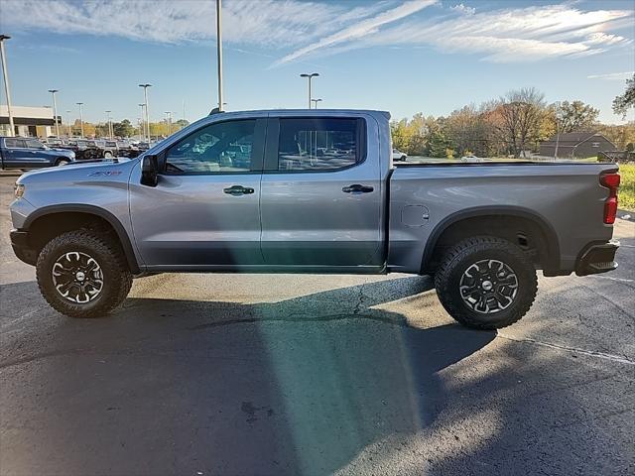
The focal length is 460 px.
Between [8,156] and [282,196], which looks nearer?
[282,196]

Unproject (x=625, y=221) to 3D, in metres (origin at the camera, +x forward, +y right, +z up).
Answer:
(11.01, 7.33, 0.39)

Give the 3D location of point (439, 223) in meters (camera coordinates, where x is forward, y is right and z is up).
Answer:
(4.22, 1.11, 0.13)

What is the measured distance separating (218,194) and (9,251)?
5179 mm

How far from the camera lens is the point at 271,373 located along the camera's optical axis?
3547mm

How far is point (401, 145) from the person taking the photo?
5294 centimetres

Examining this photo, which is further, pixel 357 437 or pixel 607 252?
pixel 607 252

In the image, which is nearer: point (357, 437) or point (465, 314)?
point (357, 437)

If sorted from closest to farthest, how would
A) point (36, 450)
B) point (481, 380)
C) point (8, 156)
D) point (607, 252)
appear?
point (36, 450), point (481, 380), point (607, 252), point (8, 156)

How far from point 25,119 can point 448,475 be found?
84.0 meters

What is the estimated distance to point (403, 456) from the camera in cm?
261

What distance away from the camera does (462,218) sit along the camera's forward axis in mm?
4199

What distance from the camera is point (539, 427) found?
9.46ft

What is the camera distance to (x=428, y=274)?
459 centimetres

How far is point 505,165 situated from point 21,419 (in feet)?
14.3

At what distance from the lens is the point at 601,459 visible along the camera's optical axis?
2.59m

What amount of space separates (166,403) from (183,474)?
0.75 meters

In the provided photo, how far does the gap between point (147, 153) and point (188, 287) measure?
74.4 inches

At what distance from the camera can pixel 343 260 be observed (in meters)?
4.39

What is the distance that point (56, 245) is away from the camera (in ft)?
14.6

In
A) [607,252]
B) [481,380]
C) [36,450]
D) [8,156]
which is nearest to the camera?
[36,450]

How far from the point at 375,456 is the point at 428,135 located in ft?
173

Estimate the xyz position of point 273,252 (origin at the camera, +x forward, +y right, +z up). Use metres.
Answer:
(4.38, -0.42, -0.14)
